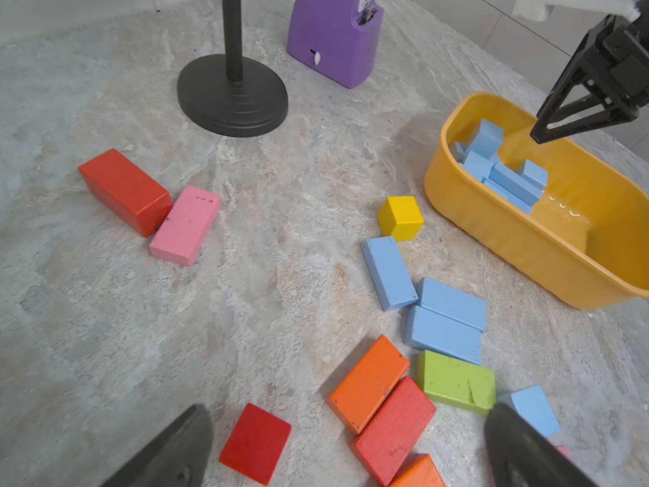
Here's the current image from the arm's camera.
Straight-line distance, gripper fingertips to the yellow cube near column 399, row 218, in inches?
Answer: 8 inches, roughly.
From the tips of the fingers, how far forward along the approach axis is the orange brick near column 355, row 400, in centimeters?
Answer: About 7 centimeters.
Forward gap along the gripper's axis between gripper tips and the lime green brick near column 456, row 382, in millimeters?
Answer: 95 millimeters more.
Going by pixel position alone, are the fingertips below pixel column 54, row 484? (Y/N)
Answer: N.
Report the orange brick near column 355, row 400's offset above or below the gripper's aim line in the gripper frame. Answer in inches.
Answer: The gripper should go 4 inches down.
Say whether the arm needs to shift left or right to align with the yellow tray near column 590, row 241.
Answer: My answer: right.
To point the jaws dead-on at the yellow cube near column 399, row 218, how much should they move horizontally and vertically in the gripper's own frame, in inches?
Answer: The alignment correction needed for the yellow cube near column 399, row 218 in the tool frame is 2 inches right and 1 inch down.
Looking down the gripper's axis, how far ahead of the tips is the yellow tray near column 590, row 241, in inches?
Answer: About 10 inches along the axis.
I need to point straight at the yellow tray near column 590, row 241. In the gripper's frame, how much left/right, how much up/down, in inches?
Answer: The gripper should go 11 inches right and 3 inches down.
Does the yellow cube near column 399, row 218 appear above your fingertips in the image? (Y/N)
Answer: Y.
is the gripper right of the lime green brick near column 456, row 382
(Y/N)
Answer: N
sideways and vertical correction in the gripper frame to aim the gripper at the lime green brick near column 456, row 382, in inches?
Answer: It's 3 inches right and 4 inches down.
